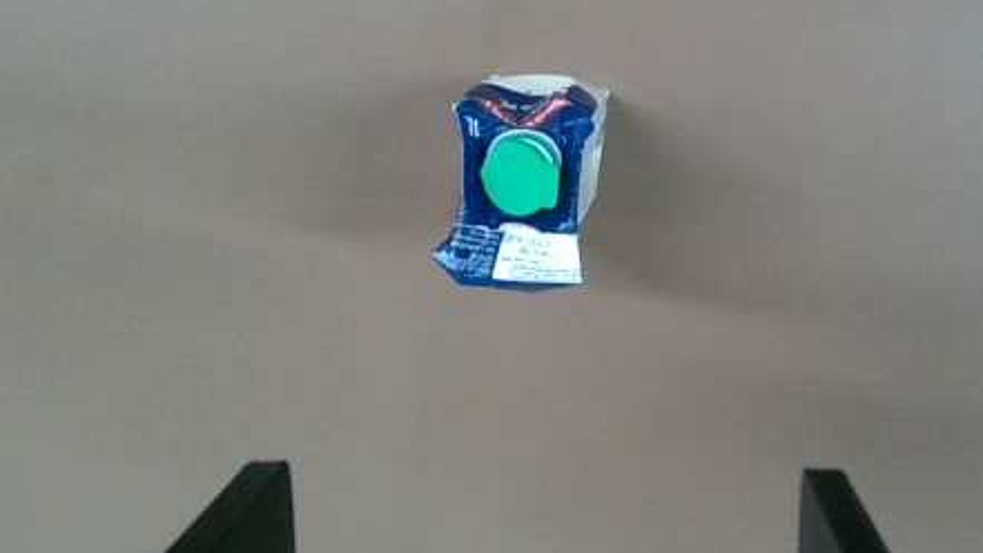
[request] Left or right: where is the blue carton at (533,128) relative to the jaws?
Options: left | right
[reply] left
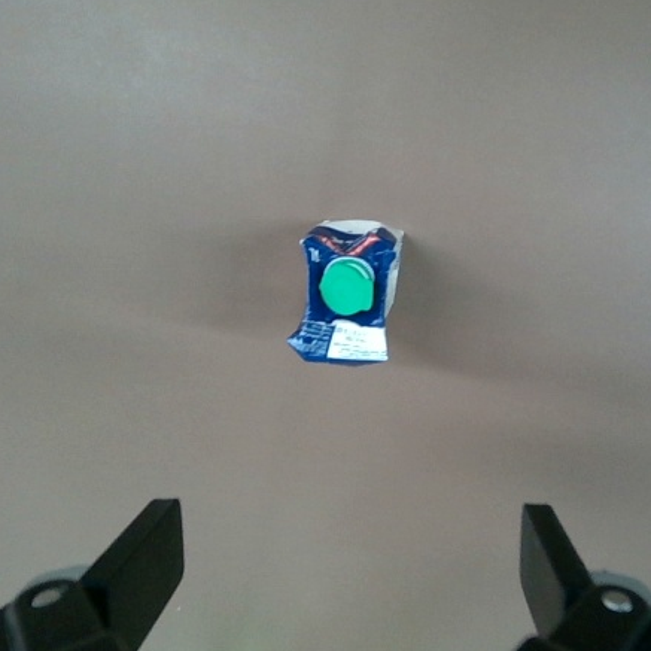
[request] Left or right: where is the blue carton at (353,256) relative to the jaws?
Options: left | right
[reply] left
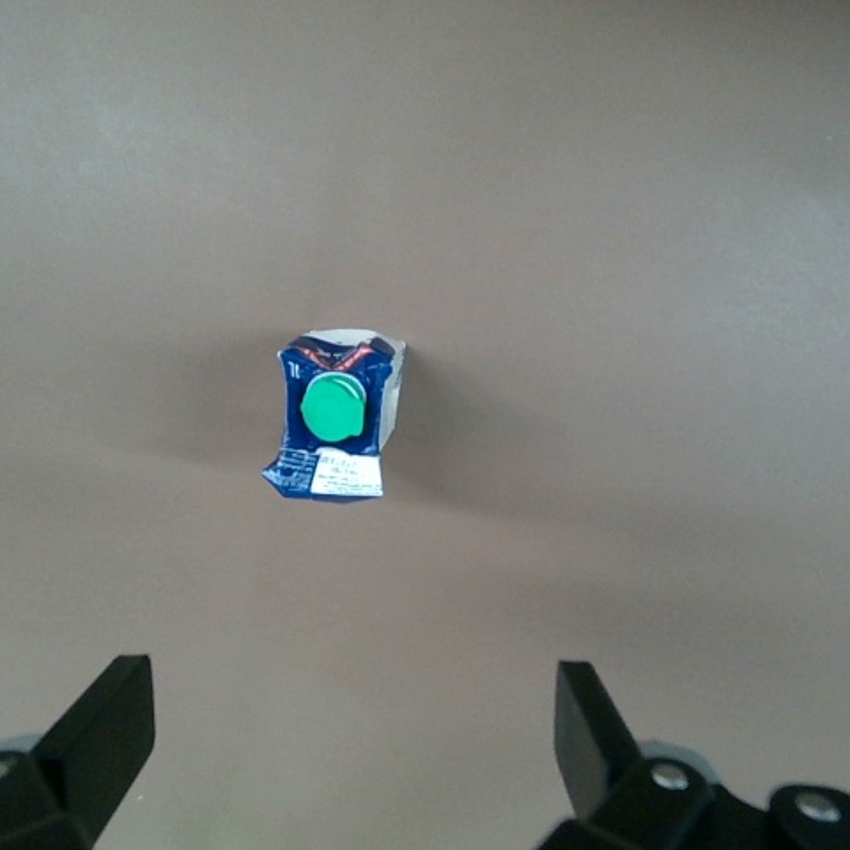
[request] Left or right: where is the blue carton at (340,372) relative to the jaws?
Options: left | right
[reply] left
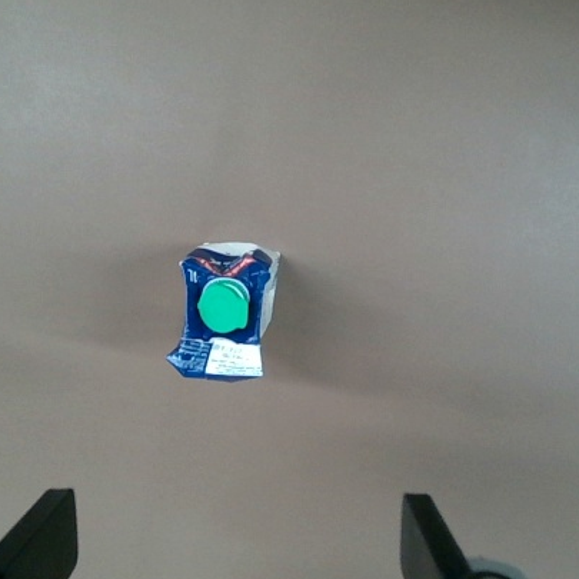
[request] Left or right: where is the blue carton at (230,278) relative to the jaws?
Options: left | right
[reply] left
